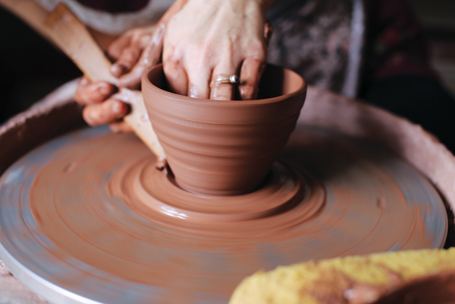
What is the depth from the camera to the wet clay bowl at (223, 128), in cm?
67.1
